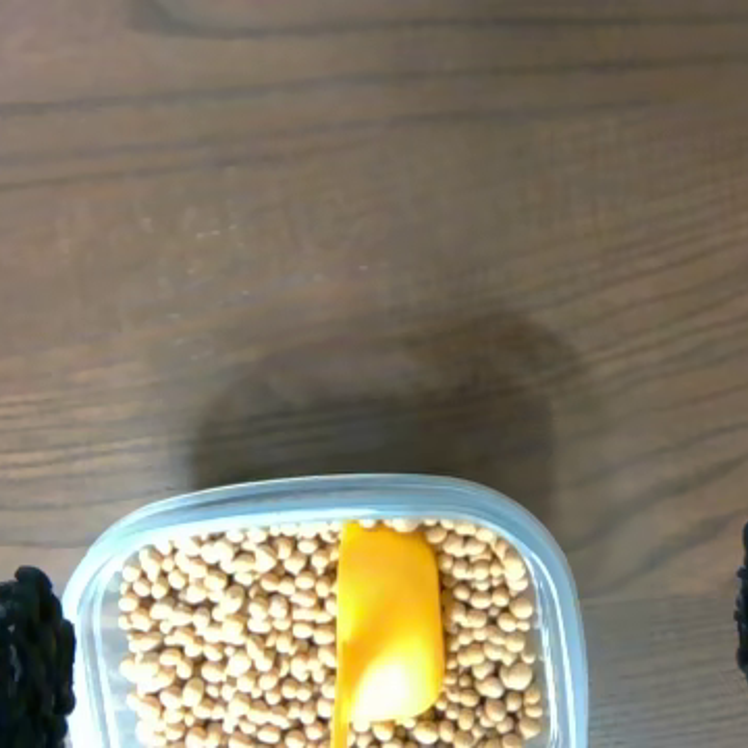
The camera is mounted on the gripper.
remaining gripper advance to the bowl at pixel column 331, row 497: 10.1 cm
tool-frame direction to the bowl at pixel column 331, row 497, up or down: down
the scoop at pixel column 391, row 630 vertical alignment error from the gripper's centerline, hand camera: down by 8.7 cm
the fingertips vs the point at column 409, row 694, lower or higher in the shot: higher
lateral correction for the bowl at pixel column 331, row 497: left
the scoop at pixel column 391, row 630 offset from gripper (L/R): right by 0.4 cm
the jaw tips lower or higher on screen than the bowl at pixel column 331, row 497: lower
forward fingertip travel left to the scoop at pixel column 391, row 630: 8.3 cm
